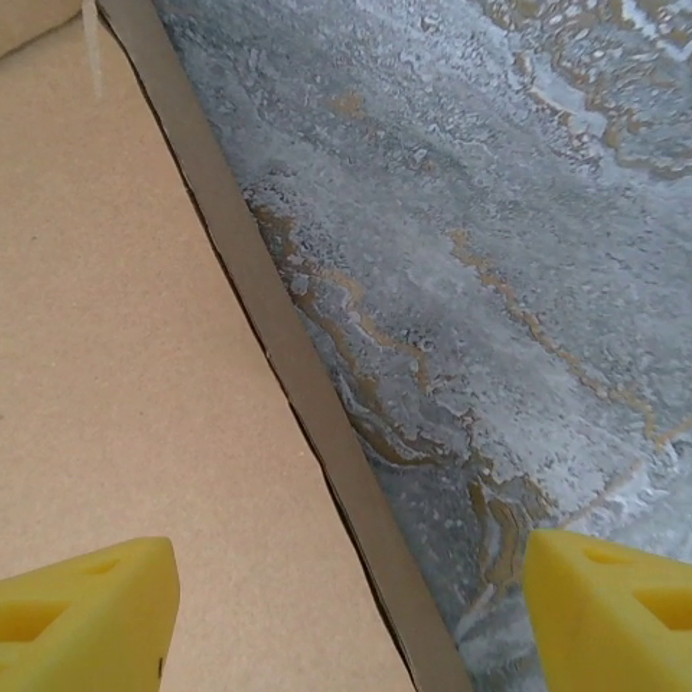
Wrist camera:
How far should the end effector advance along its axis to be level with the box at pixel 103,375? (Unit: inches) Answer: 3 inches
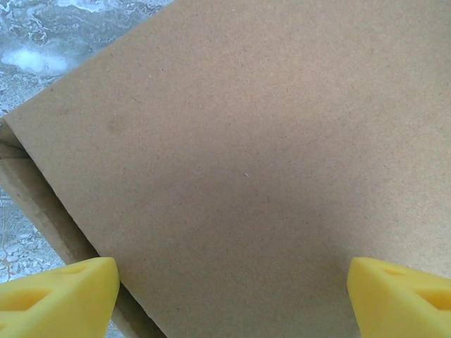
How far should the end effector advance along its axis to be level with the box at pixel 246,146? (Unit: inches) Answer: 1 inch
